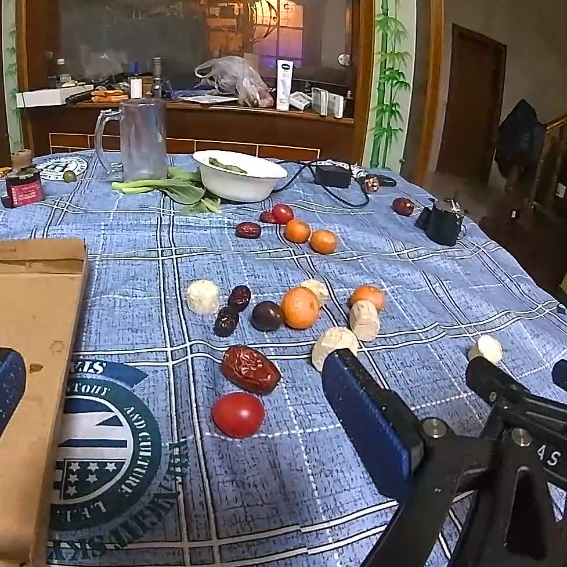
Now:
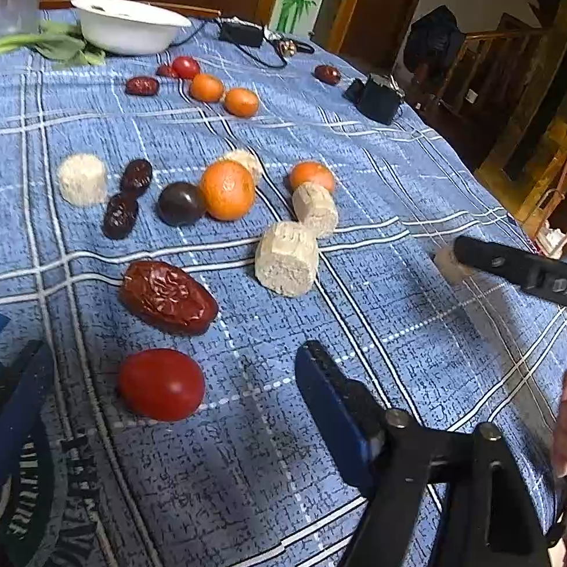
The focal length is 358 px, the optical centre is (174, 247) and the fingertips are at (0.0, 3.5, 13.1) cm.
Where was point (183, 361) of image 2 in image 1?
[252, 400]
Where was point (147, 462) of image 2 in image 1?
[221, 456]
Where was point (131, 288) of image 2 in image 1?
[227, 361]
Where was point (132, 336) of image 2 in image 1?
[225, 390]
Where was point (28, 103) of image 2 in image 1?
[163, 238]
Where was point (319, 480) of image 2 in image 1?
[336, 493]
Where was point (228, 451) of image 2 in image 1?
[274, 461]
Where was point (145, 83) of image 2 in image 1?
[250, 228]
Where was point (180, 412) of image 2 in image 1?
[246, 431]
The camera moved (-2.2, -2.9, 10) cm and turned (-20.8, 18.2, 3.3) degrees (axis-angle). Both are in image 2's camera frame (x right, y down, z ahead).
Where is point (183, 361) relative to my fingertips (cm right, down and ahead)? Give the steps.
In image 1: (252, 400)
Lens distortion: too large to triangulate
Depth ~ 12.8 cm
Right of the camera ~ 0.3 cm
Down from the camera ~ 4.3 cm
From the fingertips = (right, down, depth) - fingertips = (0.3, 4.3, 12.8) - (0.0, 3.5, 13.1) = (0.3, 0.8, -0.3) cm
Between the fingers? yes
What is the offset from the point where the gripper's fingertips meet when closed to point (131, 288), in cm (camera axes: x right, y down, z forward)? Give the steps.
In image 1: (227, 361)
Lens distortion: too large to triangulate
Depth ~ 15.5 cm
Right of the camera = (x - centre x) * depth / focal length = (131 - 174) * 15.5 / 358 = -1.9 cm
Down from the camera = (y - centre y) * depth / focal length = (288 - 247) * 15.5 / 358 = 1.8 cm
From the fingertips = (right, down, depth) - fingertips = (-1.9, 1.8, 15.5) - (0.0, 3.5, 13.1) = (-1.9, -1.7, 2.4) cm
Between the fingers? no
